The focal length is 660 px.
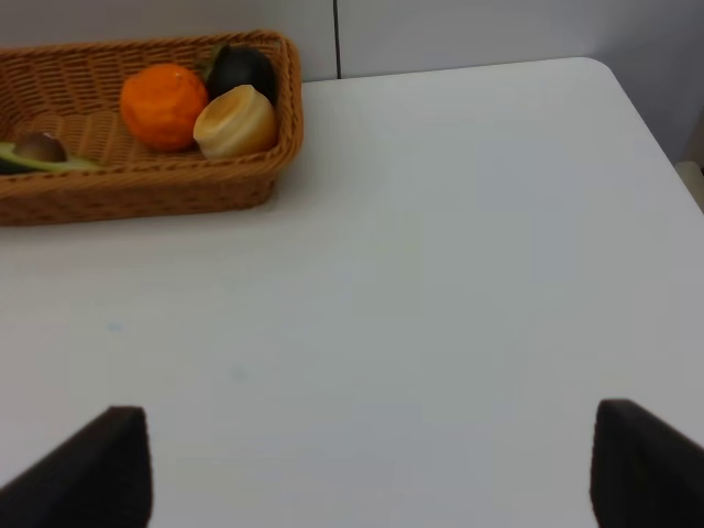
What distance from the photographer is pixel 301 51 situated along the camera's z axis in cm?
63.0

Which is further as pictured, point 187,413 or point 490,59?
point 490,59

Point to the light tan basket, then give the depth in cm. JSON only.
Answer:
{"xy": [144, 187], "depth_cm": 48.2}

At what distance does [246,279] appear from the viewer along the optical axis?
48.5cm

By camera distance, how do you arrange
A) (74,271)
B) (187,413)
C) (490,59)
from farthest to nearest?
(490,59), (74,271), (187,413)

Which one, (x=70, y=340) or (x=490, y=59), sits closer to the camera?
(x=70, y=340)

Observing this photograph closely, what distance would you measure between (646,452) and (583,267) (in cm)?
39.7

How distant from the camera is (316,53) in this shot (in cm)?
63.2

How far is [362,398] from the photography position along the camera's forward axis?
414 mm

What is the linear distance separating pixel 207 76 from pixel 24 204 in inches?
7.23

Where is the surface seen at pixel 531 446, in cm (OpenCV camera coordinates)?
(10.5, 10.3, 38.8)

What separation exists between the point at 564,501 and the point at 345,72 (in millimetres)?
441

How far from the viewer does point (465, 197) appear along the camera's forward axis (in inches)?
20.84

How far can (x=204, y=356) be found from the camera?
44.2 centimetres

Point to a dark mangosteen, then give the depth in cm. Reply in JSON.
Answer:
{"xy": [244, 69], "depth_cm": 55.1}

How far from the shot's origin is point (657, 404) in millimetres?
401

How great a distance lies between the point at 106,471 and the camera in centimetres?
10.0

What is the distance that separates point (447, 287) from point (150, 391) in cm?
21.2

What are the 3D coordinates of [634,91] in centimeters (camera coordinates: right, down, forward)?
(28.7, -18.0, 67.9)
